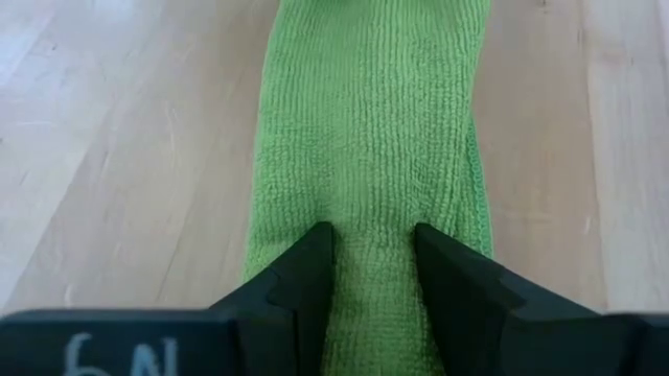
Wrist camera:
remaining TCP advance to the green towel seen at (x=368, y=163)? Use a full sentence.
The forward offset of the green towel from the gripper's fingertips along the gripper's axis is 0.4 inches.
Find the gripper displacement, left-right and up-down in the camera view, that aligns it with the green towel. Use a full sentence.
The gripper is lined up with the green towel once it moves 0.0 inches to the right and 1.0 inches up.
